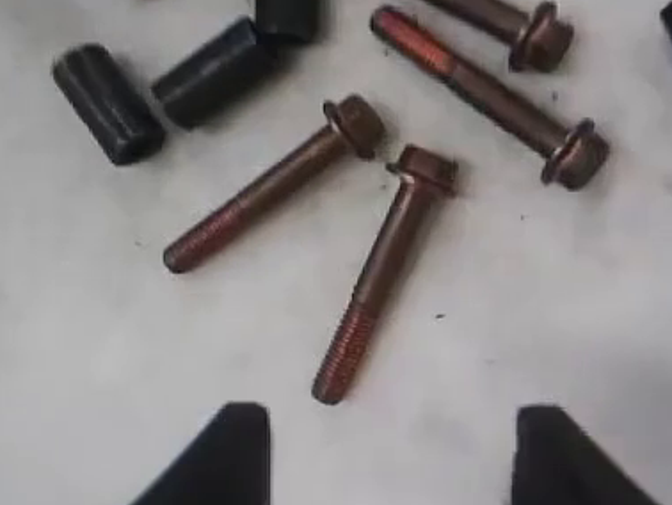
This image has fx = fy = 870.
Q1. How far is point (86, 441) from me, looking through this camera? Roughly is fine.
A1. 26 cm

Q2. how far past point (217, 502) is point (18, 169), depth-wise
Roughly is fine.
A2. 19 cm

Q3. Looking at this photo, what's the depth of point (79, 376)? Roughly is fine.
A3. 27 cm

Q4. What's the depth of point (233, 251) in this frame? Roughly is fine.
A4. 25 cm

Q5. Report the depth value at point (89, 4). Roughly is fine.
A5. 27 cm

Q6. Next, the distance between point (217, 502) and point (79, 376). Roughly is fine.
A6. 19 cm

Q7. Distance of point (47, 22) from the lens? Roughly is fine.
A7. 28 cm

